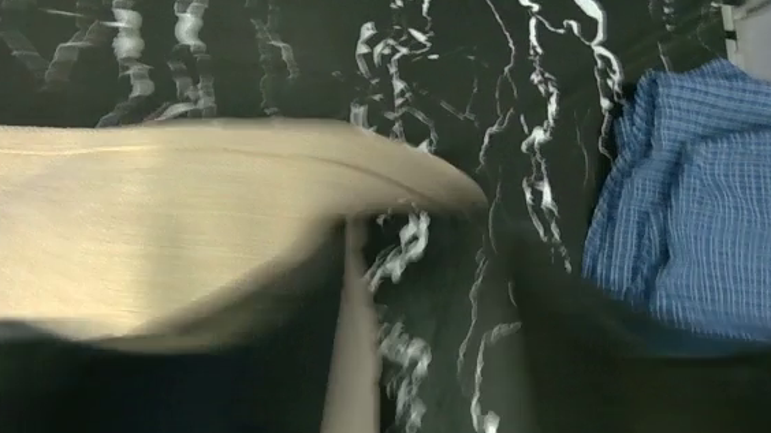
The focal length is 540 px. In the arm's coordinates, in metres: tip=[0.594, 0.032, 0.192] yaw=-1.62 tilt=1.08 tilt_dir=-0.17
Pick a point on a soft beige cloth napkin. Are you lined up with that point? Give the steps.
Soft beige cloth napkin: pixel (131, 230)
Spot straight below the gripper: (364, 254)
Offset right in the picture ~ -0.123 m
Offset up in the picture ~ 0.011 m
Picture right, in the arm's axes = (cos(yaw), sin(yaw)) = (cos(-1.62), sin(-1.62)) = (-0.049, -0.999)
Picture up, in the arm's axes = (-sin(yaw), cos(yaw)) = (0.999, -0.049)
Move = offset right * picture right + offset up * picture up = -0.123 * (-0.049, -0.999) + 0.011 * (0.999, -0.049) = (0.017, 0.122) m
New position = tip + move = (0.594, 0.032) + (0.017, 0.122) = (0.611, 0.154) m
Length of the move = sqrt(0.017**2 + 0.122**2) = 0.123 m
Lined up (within 0.02 m)? 0.123 >= 0.02, so no
